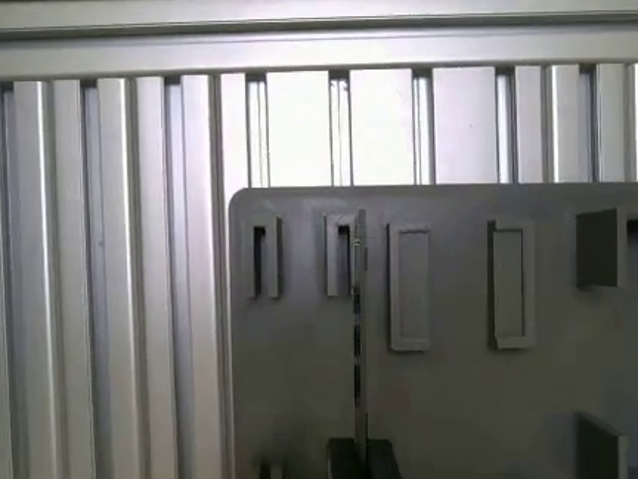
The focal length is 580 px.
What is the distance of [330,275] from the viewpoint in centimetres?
25.5

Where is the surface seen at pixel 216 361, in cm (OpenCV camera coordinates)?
(-4.9, 5.8, 27.2)

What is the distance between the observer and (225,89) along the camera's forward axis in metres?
0.28

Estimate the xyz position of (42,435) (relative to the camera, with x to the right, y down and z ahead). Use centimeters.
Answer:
(-13.3, 9.4, 27.1)

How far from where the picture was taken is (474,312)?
0.878 feet

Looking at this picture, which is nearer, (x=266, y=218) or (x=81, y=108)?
(x=266, y=218)

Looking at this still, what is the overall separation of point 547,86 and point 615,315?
114 millimetres

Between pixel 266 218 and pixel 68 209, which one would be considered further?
pixel 68 209

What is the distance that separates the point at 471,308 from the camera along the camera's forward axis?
10.54 inches

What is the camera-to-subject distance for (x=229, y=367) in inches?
10.60

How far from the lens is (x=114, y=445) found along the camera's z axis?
0.27 m

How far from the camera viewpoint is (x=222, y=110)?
0.28 meters

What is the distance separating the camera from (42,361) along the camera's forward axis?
27.3cm

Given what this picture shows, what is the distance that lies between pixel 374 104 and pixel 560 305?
0.421 feet

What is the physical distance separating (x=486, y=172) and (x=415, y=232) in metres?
0.05

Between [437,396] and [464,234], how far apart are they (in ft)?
0.25

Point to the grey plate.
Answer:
(464, 405)
